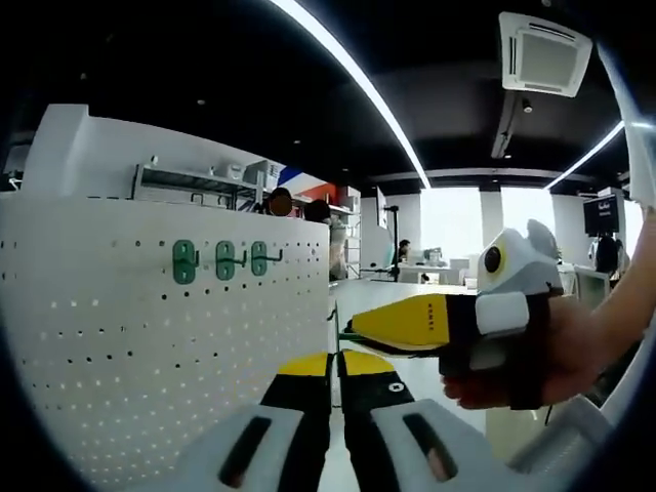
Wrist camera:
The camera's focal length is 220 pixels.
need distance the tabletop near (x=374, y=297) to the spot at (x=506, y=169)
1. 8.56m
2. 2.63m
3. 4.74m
3. 4.74m
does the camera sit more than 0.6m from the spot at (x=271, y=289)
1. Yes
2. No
2. No
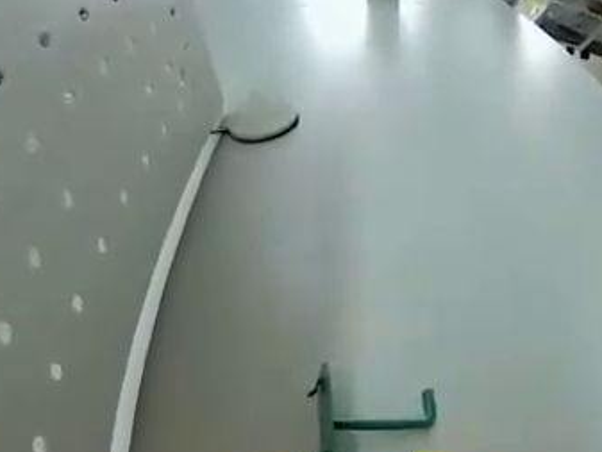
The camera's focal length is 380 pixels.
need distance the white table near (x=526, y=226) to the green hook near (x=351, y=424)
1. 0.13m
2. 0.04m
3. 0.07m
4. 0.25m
1. 0.13m
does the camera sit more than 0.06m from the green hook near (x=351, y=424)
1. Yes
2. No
1. Yes
